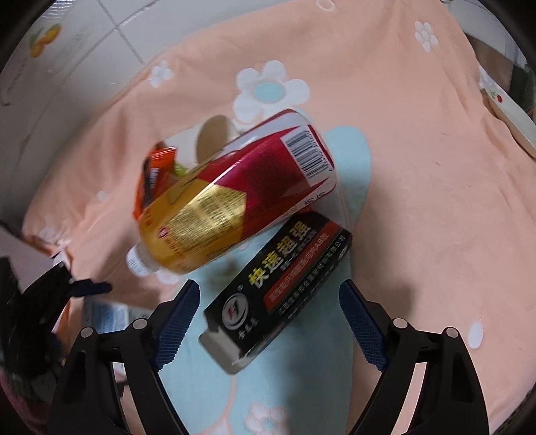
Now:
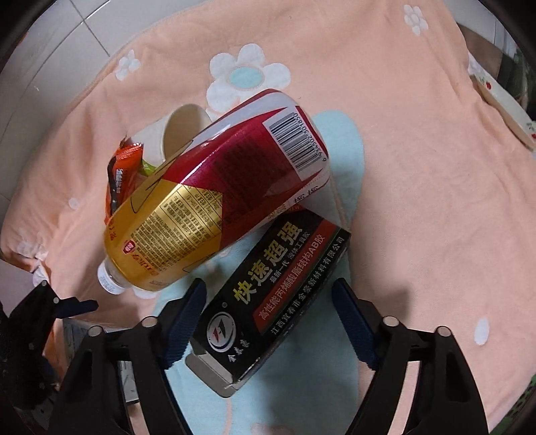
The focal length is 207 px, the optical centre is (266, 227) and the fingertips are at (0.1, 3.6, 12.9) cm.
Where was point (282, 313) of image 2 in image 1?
[288, 297]
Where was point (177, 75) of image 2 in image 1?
[206, 86]
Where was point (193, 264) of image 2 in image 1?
[216, 251]
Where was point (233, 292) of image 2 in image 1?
[248, 277]
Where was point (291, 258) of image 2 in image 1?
[299, 251]
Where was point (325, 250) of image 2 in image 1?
[328, 246]
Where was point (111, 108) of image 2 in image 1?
[144, 113]
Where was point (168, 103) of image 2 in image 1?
[198, 112]
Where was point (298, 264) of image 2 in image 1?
[305, 256]
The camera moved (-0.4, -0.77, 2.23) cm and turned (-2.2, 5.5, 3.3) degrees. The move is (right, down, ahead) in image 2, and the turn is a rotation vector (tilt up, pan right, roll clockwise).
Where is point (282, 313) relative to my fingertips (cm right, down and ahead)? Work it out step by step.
Match in image 1: (288, 297)
Lens distortion: too large to triangulate
Estimated depth ~ 10.2 cm
Right of the camera ~ 0.8 cm
Down from the camera ~ 4.5 cm
From the fingertips = (right, down, depth) - fingertips = (0.8, 4.5, 10.2) - (0.1, 3.6, 12.9) = (0.7, 0.9, -2.7) cm
Between the fingers? maybe
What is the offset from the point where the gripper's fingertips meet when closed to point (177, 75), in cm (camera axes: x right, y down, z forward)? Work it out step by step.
Match in image 1: (206, 86)
Lens distortion: too large to triangulate
Estimated depth ~ 16.3 cm
Right of the camera ~ -9.8 cm
Down from the camera ~ -16.7 cm
From the fingertips = (right, down, depth) - fingertips = (-9.8, -16.7, 16.3) - (0.1, 3.6, 12.9) = (-9.9, -20.3, 3.4) cm
Between the fingers? no
